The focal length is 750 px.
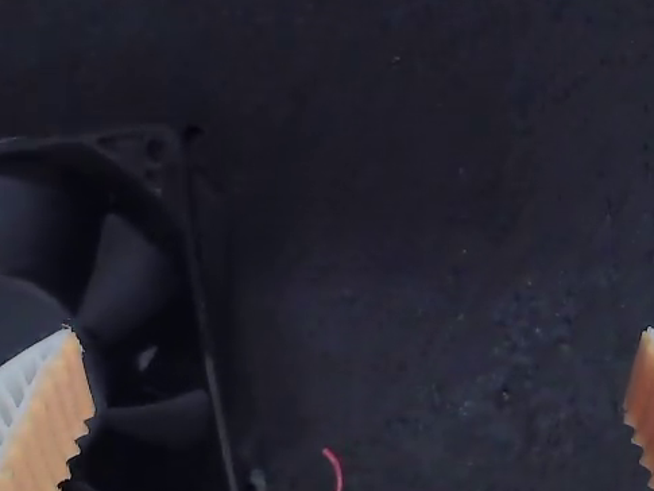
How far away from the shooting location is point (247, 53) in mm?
148

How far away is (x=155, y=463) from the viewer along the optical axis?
147mm

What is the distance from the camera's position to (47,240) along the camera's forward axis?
0.137 m

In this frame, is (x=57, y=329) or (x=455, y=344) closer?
(x=57, y=329)

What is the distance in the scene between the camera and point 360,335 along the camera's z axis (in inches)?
6.31

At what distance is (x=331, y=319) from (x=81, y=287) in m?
0.054

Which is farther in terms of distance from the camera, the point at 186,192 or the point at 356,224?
the point at 356,224

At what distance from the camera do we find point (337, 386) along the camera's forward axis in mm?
163

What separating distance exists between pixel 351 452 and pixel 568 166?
81 mm

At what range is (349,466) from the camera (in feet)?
0.549

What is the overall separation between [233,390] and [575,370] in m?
0.078

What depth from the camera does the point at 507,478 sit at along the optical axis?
0.547ft

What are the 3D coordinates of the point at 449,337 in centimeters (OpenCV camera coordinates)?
(2.7, 2.0, 15.9)

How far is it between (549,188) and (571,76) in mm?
25

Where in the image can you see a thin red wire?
(340, 480)

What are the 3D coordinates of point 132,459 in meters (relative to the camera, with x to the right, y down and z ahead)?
(-0.041, 0.045, 0.146)

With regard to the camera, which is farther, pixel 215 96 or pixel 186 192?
pixel 215 96

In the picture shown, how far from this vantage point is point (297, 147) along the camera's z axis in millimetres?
152
